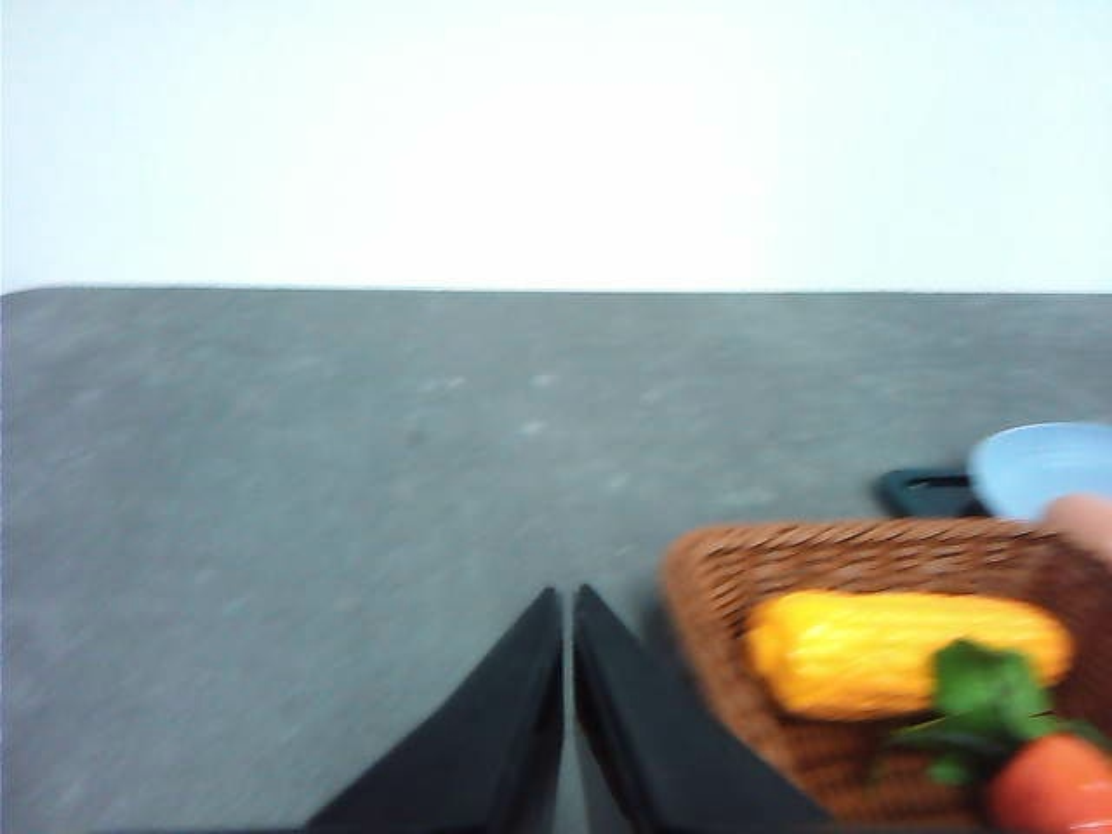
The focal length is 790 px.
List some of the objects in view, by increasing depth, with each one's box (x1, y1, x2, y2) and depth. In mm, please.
red tomato: [987, 735, 1112, 834]; 250 mm
yellow corn: [744, 591, 1072, 719]; 285 mm
brown basket: [662, 520, 1112, 824]; 323 mm
black plastic object: [876, 467, 989, 518]; 483 mm
light blue plate: [970, 422, 1112, 521]; 496 mm

